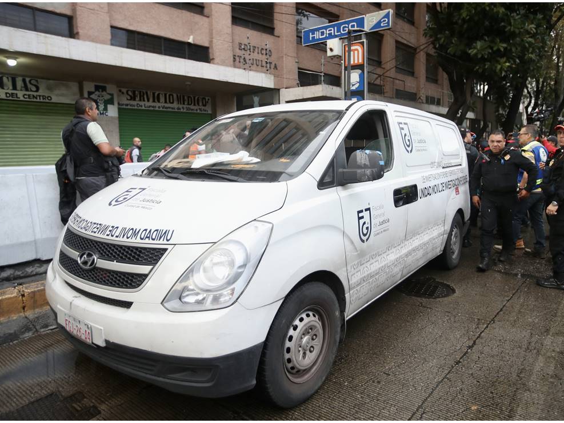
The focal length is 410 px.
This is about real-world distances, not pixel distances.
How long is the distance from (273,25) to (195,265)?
1497 cm

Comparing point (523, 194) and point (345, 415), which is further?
point (523, 194)

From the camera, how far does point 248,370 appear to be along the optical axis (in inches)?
85.6

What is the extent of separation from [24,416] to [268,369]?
154 centimetres

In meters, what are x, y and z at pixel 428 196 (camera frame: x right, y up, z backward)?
(1.47, 0.15, -4.10)

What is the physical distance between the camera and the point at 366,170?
285cm

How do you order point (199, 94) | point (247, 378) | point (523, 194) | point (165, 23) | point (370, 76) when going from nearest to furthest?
point (247, 378) < point (523, 194) < point (165, 23) < point (199, 94) < point (370, 76)

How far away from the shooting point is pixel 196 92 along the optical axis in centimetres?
1465

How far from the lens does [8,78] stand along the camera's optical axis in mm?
10827

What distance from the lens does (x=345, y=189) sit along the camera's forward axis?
2.90 metres

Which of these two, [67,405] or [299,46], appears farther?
[299,46]

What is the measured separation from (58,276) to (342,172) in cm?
196

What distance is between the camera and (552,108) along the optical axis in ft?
88.8

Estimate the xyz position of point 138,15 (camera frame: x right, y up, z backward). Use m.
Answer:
(-4.10, 5.59, -11.98)

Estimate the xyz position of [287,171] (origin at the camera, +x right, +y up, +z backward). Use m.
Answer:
(0.04, 0.26, -2.73)

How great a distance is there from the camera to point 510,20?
13.1m

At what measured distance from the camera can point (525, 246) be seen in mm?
6592

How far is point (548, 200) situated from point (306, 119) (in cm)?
327

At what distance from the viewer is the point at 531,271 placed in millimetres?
5198

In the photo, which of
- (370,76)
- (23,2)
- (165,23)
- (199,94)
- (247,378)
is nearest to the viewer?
(247,378)

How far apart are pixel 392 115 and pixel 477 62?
13.1 meters

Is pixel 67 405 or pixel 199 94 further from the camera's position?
pixel 199 94

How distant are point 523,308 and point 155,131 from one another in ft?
40.4
